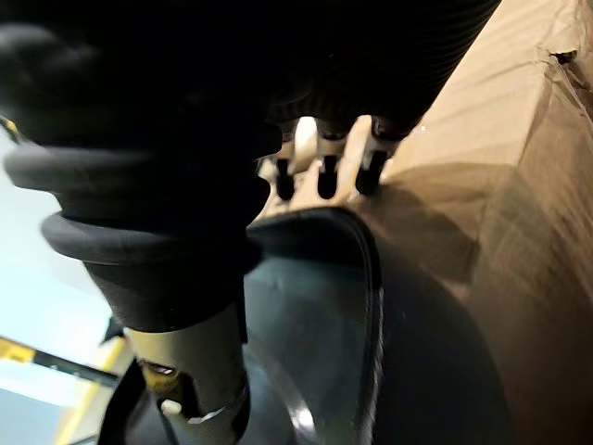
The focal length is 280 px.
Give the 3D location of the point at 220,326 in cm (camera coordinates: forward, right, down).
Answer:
(7.3, -1.8, 2.4)

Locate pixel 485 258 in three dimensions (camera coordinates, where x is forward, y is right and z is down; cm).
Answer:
(9.6, 6.7, 0.8)

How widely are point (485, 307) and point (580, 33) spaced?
114 millimetres

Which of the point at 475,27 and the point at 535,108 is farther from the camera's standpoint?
the point at 535,108

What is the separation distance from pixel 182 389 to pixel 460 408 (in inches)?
2.97

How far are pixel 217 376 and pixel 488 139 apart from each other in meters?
0.134

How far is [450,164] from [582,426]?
0.314 feet

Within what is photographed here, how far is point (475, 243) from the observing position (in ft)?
0.327

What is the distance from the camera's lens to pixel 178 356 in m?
0.070

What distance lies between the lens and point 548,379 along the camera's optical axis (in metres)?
0.075

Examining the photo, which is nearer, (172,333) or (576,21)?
(172,333)

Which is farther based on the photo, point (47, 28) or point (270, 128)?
point (270, 128)

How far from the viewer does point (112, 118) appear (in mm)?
46

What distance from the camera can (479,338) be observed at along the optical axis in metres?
0.084

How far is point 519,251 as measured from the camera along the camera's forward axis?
0.308 feet

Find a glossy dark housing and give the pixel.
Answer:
(315, 370)

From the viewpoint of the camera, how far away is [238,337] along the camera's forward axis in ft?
0.267

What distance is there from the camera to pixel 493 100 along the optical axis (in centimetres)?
12.3
